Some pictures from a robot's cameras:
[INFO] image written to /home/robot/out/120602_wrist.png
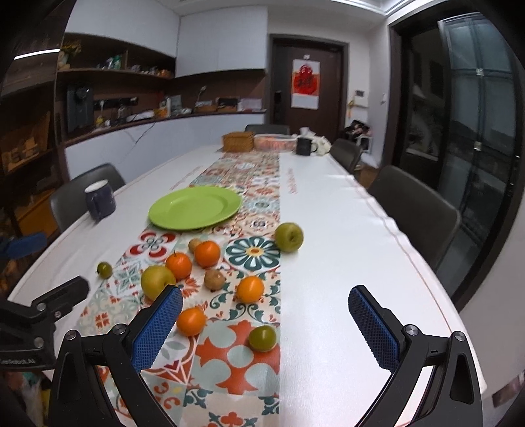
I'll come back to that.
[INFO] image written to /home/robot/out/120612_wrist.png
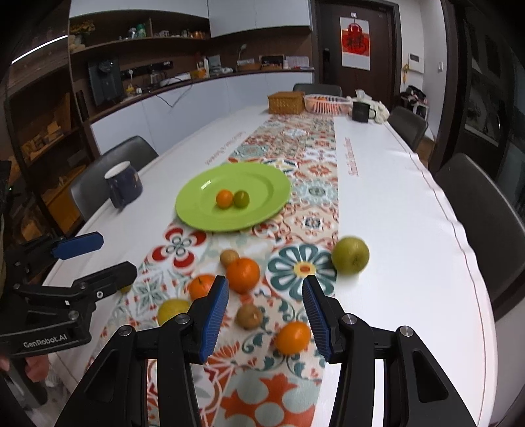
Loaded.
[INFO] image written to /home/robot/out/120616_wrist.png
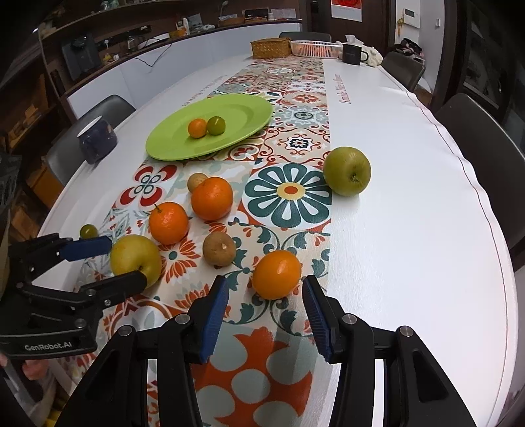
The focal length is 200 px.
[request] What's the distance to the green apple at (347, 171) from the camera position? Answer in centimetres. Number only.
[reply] 16.8
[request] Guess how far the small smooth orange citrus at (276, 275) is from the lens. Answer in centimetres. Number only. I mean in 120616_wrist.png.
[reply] 13.2
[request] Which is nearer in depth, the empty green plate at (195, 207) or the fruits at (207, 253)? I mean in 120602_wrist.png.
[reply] fruits
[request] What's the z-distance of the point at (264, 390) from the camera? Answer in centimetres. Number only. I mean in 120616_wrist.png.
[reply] 10.9
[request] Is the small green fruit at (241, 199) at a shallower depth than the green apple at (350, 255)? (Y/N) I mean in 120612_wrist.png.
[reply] N
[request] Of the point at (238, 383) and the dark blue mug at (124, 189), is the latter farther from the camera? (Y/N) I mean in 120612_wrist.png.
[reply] Y
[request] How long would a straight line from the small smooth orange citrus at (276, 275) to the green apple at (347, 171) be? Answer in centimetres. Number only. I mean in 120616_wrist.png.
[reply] 11.1
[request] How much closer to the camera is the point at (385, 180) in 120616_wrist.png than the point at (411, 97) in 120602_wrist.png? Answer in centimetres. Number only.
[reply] 107.2
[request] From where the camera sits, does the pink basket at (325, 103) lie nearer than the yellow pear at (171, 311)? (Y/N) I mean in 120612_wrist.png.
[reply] N
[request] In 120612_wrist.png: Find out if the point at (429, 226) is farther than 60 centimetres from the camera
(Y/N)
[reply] N
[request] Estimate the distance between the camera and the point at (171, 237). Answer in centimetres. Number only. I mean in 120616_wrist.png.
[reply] 16.9
